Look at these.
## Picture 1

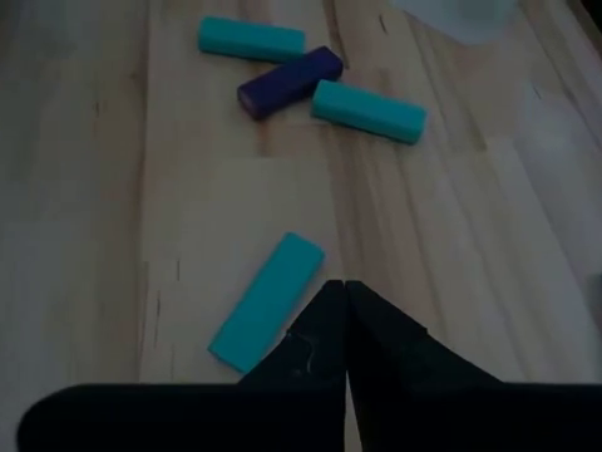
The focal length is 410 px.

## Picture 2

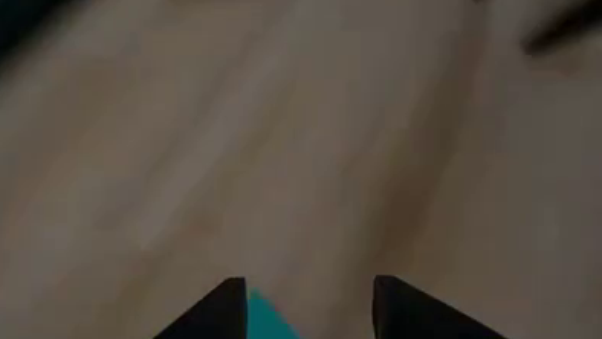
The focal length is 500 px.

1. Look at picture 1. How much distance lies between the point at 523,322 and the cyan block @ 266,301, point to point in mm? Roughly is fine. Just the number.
146
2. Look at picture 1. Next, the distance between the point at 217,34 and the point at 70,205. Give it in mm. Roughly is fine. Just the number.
155
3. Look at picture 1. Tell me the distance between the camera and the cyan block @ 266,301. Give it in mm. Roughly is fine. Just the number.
207
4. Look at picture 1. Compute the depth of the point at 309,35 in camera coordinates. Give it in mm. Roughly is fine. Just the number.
318
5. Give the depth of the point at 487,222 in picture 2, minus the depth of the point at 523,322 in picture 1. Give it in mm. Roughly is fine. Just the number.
56
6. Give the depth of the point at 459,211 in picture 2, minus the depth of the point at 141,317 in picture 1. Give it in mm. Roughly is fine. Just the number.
77
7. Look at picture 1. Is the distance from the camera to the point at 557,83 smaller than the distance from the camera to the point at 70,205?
No
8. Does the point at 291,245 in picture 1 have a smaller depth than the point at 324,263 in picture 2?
Yes
